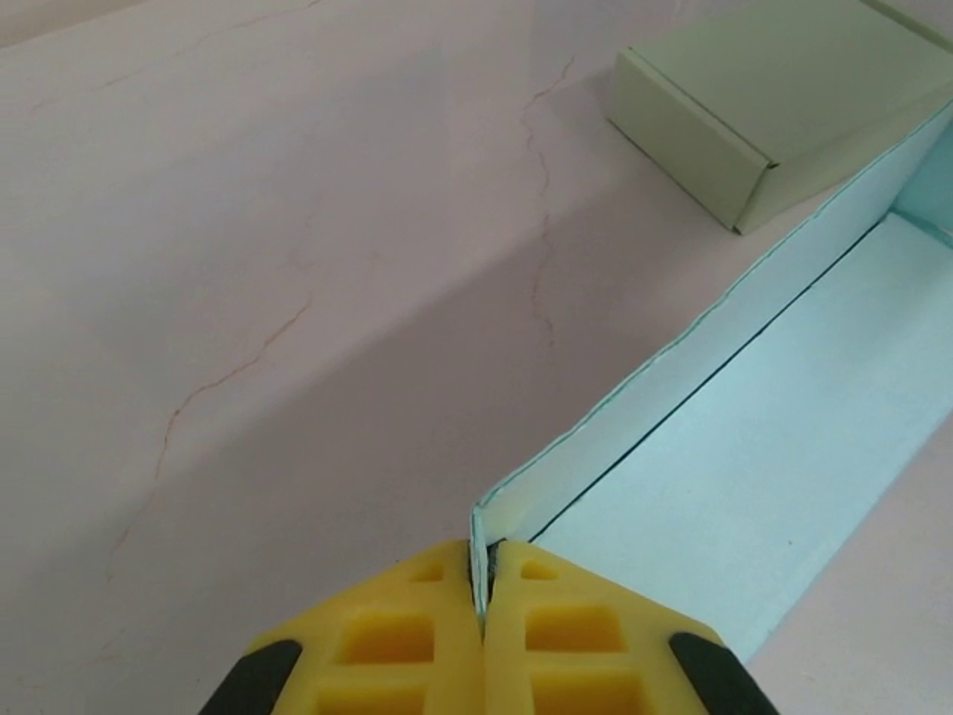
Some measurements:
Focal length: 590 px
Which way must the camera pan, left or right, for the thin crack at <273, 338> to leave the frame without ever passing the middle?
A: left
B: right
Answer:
B
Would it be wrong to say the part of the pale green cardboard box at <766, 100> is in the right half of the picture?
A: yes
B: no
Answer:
B
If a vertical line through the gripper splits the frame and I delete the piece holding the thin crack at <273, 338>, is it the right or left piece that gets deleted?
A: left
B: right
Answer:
A
